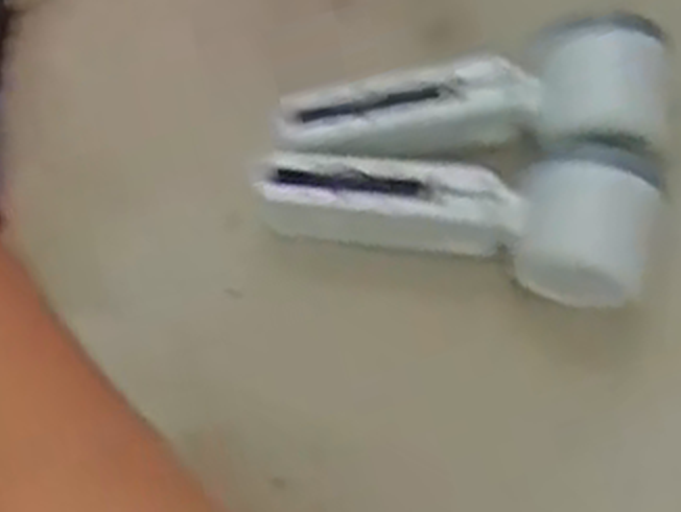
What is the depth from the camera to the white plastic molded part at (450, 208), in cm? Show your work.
Opposite edges: (265, 219), (659, 219)
Actual size parallel to the image plane ≈ 16.5 cm
Apparent size = 659 - 265 = 394 px
Focal length ≈ 1380 px
Distance from the camera = focal length * actual size / apparent size = 1380 * 16.5 / 394 = 57.8 cm
